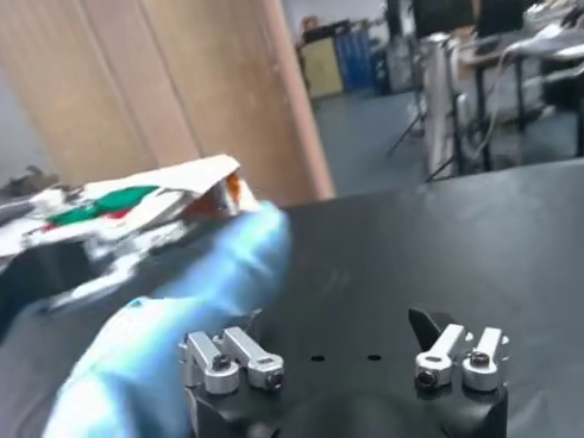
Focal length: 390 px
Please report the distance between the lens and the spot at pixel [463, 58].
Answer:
It's about 83.7 inches away.
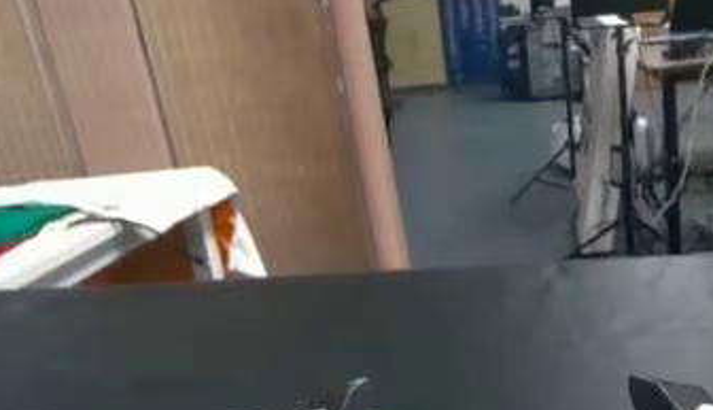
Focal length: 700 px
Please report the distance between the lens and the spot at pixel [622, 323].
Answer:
It's about 20.0 inches away.
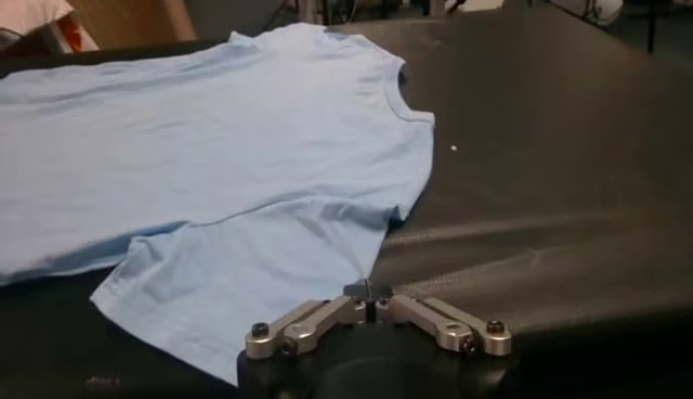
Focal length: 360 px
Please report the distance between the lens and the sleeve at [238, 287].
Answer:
It's about 8.9 inches away.
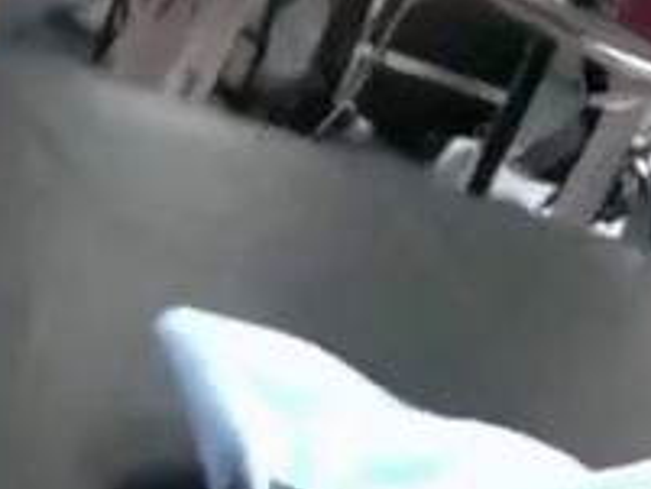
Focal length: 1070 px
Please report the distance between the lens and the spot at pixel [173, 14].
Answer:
It's about 108.8 inches away.
